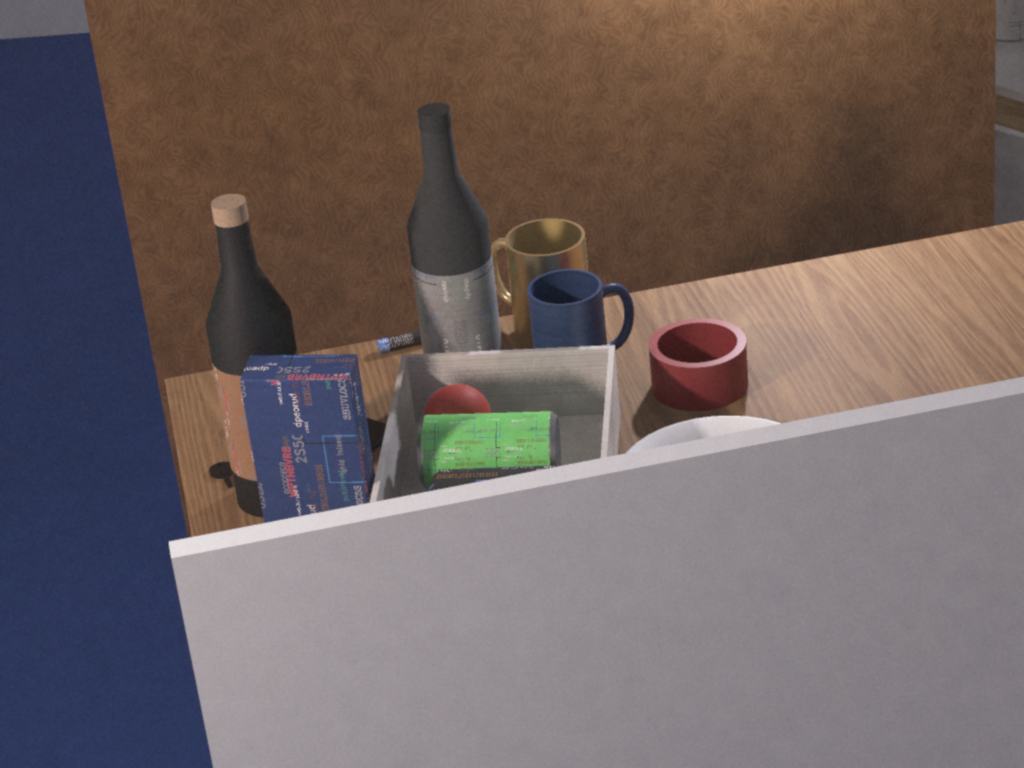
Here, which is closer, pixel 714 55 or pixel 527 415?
pixel 527 415

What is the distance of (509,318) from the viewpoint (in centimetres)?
250.0

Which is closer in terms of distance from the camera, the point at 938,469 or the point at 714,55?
the point at 938,469

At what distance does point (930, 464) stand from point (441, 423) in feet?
1.906

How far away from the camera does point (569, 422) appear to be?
2312 millimetres

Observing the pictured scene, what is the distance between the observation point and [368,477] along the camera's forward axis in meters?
2.129

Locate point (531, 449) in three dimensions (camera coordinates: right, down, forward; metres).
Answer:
(0.017, 0.057, 2.151)

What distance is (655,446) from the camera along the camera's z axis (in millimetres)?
2238

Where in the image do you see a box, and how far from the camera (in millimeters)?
(307, 433), 2091 millimeters

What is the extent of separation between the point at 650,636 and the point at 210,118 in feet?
3.481

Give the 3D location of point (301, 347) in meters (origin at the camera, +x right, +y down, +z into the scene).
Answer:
(-0.235, -0.041, 2.752)

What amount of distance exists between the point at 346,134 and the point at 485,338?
419 mm

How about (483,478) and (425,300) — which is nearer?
(483,478)

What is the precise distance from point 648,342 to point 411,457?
11.52 inches

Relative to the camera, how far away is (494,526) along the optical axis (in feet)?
5.448

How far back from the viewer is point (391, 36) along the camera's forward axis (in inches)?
102.06

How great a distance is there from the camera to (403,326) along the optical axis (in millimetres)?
2766

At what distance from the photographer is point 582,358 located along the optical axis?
228.8cm
